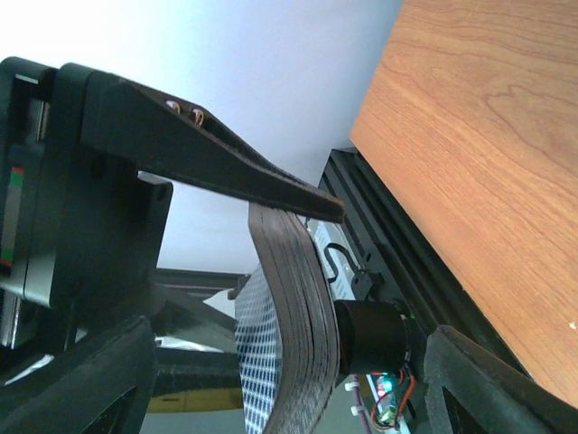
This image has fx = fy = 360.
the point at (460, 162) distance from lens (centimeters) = 28.1
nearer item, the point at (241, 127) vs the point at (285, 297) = point at (285, 297)
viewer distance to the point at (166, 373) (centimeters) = 11.4
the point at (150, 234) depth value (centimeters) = 14.3
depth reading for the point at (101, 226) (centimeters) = 11.3
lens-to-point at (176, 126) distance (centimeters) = 9.5
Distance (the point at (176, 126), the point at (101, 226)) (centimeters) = 4.4
